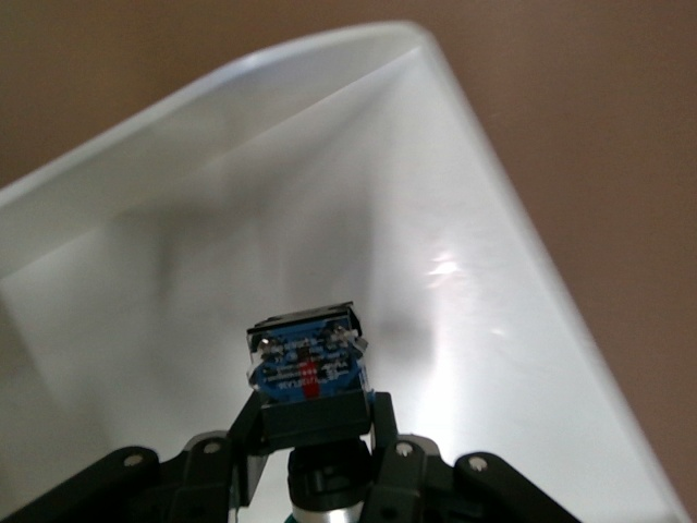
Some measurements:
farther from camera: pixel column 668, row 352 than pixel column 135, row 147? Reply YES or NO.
YES
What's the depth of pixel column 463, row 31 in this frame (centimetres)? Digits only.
22.1
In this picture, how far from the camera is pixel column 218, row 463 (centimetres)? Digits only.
11.0
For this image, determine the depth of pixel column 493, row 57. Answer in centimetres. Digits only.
22.0
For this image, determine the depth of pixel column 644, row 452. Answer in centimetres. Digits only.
21.2
